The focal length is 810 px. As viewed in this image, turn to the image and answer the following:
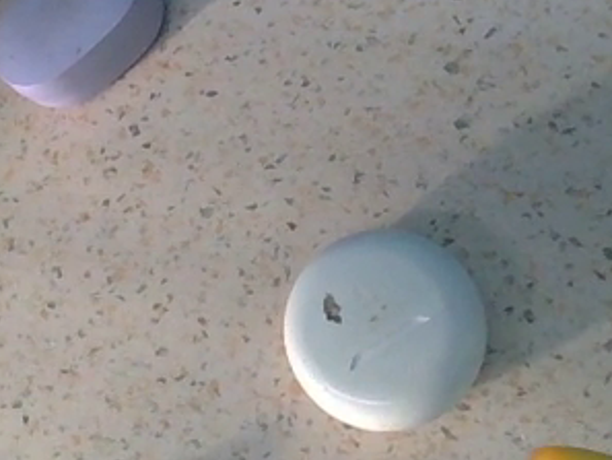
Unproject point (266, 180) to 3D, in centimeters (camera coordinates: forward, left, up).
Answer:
(23.9, 1.2, 1.5)

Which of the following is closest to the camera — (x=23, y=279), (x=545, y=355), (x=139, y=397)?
(x=545, y=355)

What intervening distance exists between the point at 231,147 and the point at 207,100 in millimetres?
19

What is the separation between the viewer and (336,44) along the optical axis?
0.804ft

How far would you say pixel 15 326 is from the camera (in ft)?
0.822

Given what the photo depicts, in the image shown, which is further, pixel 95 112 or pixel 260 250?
pixel 95 112

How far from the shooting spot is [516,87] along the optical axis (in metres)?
0.225

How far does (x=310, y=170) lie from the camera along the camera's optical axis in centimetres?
23.6

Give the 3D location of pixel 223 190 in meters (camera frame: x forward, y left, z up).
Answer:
(0.243, 0.025, 0.012)

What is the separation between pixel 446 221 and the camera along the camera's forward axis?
22.1cm

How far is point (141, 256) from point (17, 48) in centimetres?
7.9

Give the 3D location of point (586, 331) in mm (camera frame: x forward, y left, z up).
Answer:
(204, -67, -24)

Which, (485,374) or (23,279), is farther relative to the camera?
(23,279)

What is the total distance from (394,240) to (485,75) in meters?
0.058

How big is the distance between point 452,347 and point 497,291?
2.8 cm

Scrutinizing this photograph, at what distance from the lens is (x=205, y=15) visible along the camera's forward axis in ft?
0.860

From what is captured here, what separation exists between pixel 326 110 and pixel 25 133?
108 mm

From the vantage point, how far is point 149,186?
0.822 ft

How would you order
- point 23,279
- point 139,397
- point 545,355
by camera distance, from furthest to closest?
point 23,279 > point 139,397 > point 545,355

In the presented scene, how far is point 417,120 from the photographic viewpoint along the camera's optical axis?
9.09 inches

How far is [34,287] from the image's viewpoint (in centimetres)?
25.2

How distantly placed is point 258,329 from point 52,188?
0.290 feet
